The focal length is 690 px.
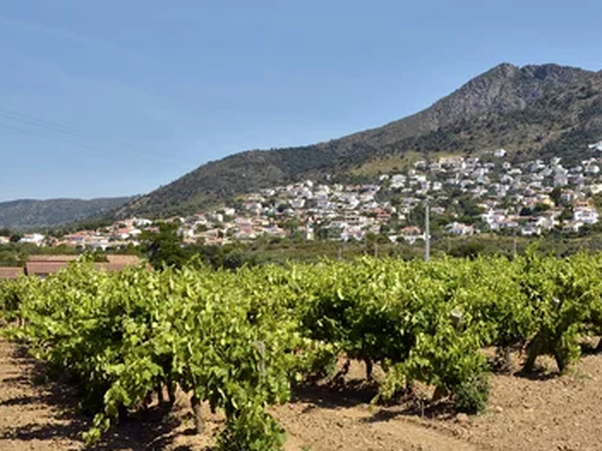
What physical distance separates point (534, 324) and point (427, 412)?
104 inches

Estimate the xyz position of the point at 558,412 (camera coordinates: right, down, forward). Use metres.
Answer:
(3.07, 2.23, 7.92)

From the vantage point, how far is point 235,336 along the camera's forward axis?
20.5 ft

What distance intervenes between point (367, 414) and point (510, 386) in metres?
2.34

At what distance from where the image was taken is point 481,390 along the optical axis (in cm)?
815

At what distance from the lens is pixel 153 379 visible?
22.9 ft

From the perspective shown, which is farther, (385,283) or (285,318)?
(385,283)

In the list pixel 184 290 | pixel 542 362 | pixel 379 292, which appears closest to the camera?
pixel 184 290

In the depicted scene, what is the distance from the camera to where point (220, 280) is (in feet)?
33.8

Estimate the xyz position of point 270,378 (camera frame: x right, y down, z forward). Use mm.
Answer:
(-259, 1314, 5940)

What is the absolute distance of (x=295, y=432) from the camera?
7640 millimetres

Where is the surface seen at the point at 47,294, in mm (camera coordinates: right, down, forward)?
(-4123, 1134, 11707)

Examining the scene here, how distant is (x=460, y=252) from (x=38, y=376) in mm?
45343

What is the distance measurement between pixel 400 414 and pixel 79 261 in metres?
6.93

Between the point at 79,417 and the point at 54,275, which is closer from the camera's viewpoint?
the point at 79,417

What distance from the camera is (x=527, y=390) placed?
9.19 metres

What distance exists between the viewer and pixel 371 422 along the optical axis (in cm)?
795

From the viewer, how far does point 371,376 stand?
1032cm

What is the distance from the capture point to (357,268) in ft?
37.0

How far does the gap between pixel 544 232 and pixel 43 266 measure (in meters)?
50.6

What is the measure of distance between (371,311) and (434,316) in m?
0.90

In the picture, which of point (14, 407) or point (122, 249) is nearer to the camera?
point (14, 407)

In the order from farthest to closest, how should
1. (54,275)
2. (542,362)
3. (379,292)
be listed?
(54,275)
(542,362)
(379,292)
